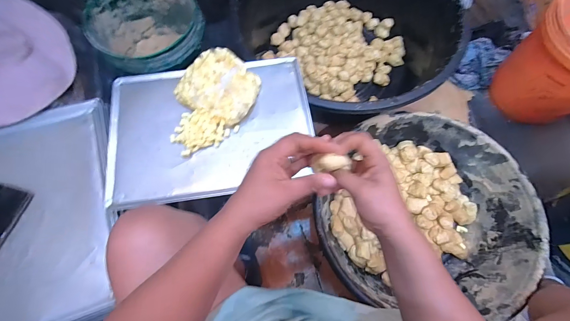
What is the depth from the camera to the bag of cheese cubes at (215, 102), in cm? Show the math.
Edges: (240, 59), (181, 155)
True size across the line of sight ≈ 25.1 cm
Size in the image = √((240 - 181)² + (155 - 59)²) = 113 px
Focal length ≈ 260 px
Depth = focal length × true size / size in the image = 260 × 25.1 / 113 = 57.8 cm
